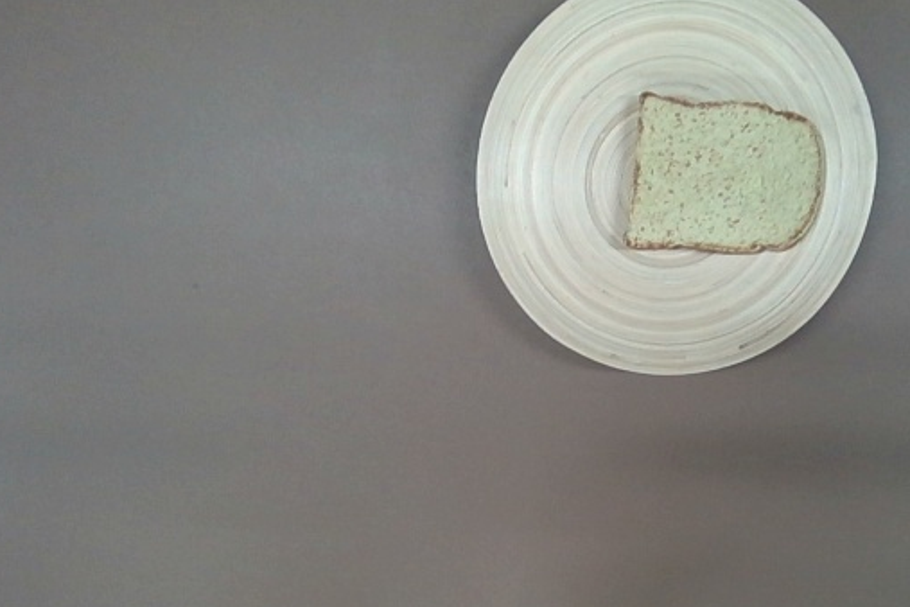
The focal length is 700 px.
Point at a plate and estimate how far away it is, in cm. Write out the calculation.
Position in the image: (700, 35)
Edge pixels: (478, 171), (875, 171)
Span in pixels = 875 - 478 = 397 px
Real span ≈ 30.3 cm
Distance from the camera = focal length × real span / span in pixels = 700 × 30.3 / 397 = 53.4 cm
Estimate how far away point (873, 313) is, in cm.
58.5
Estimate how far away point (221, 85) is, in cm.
56.9
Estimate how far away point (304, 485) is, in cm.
64.6
